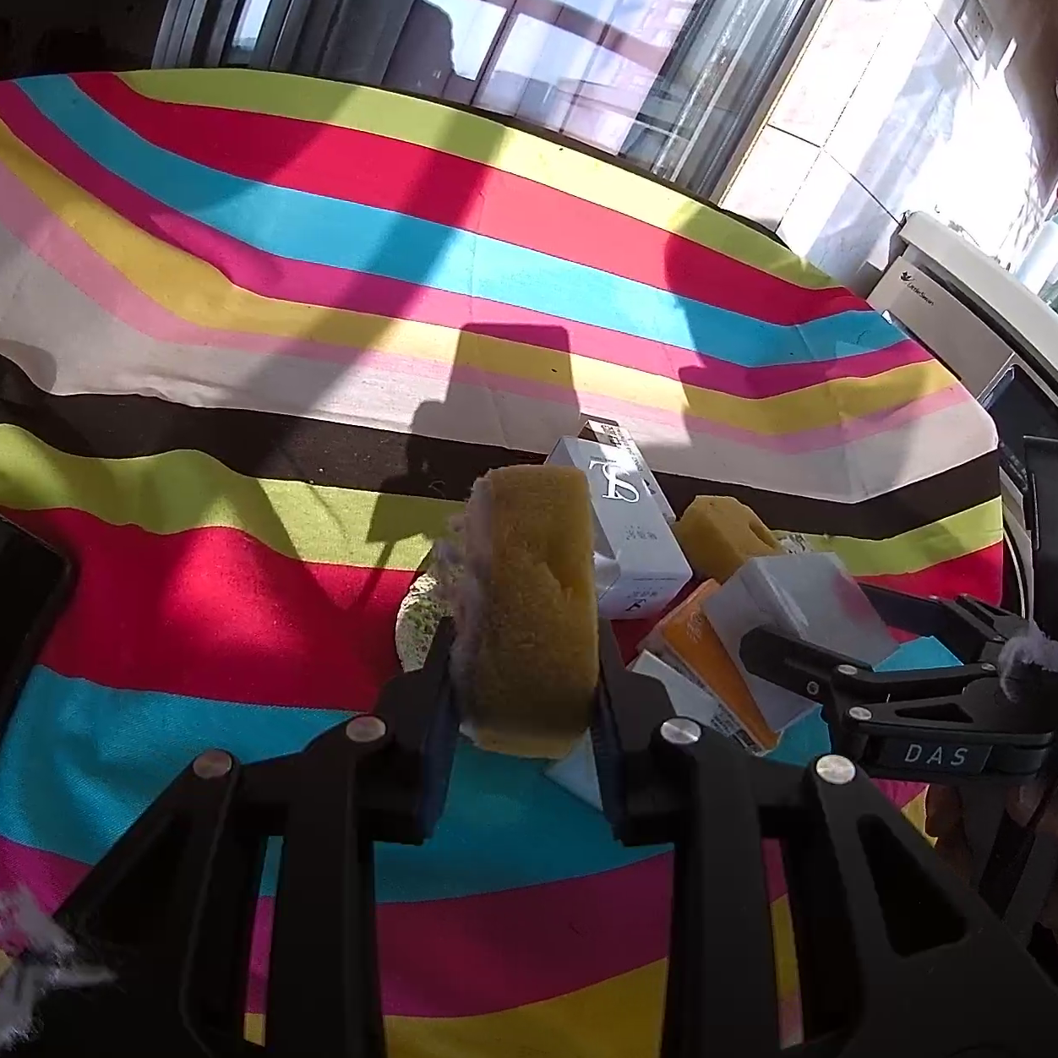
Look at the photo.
[request] Which way in the image, up or down, should the robot move the yellow sponge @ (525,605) to put it at the striped cloth @ (229,330)?
[reply] up
[request] Would you say the yellow sponge is farther from the viewer than the striped cloth @ (229,330), or closer to the viewer?
[reply] closer
[request] If the white box @ (642,567) were picked up and set down at the striped cloth @ (229,330), which way would it have moved across the image: left or right?
[reply] left
[request] At a 12 mm opening, is the yellow sponge too wide for the gripper fingers? Write 1 for yes and 0 for no.
[reply] 1
[request] To end up at the yellow sponge, should the striped cloth @ (229,330) be nudged left or right?
[reply] right
[request] Take the white box @ (642,567) as the reference point: in the frame, is the striped cloth @ (229,330) up or down from it?
[reply] up
[request] Which is it for the white box @ (642,567) to reach the yellow sponge: farther from the camera, or closer to it?
[reply] closer
